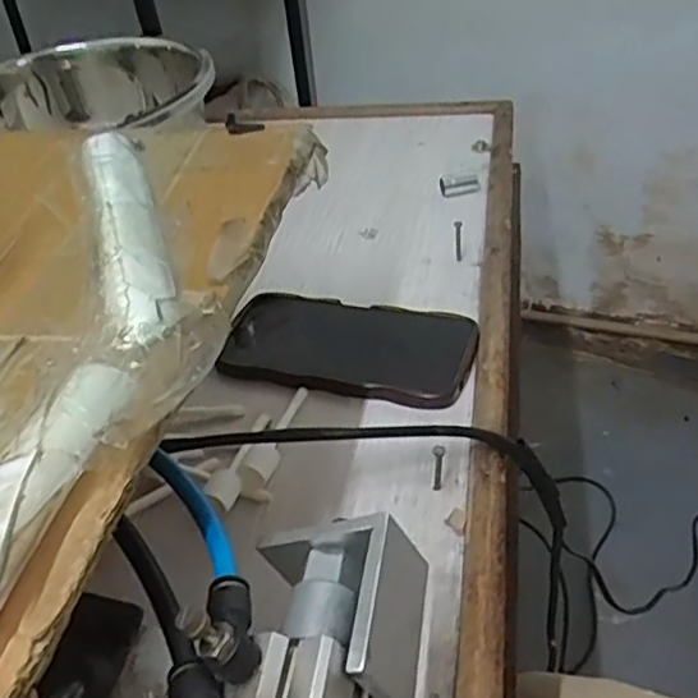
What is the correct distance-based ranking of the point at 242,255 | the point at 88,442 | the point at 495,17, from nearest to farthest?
1. the point at 88,442
2. the point at 242,255
3. the point at 495,17

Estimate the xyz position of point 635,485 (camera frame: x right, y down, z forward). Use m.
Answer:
(0.501, 0.238, 1.281)

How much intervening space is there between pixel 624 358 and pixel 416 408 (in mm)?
1198

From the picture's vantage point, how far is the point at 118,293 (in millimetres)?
274

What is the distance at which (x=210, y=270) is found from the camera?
0.299 meters

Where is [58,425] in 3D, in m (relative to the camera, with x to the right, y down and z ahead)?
(-0.090, 0.023, 0.226)

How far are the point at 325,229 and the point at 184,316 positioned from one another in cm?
37.1

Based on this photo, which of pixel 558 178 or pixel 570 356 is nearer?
pixel 558 178

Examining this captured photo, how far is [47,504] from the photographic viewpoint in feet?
0.681

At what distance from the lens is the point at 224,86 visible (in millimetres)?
1509

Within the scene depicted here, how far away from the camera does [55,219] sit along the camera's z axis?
350 mm

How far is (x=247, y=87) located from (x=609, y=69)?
71.6 centimetres

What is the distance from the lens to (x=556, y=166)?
130.3cm

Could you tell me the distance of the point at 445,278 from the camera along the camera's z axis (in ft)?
1.820

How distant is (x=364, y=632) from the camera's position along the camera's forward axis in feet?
0.777

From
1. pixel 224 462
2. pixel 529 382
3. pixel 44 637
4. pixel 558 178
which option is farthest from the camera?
pixel 529 382

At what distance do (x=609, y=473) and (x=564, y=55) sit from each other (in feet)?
2.314

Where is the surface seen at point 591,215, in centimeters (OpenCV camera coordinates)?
(45.8, -25.2, 138.6)

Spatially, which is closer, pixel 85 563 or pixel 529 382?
pixel 85 563

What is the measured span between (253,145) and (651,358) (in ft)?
4.268

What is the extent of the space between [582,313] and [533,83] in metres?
0.545

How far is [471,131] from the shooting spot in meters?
0.741

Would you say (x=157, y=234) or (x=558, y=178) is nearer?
(x=157, y=234)
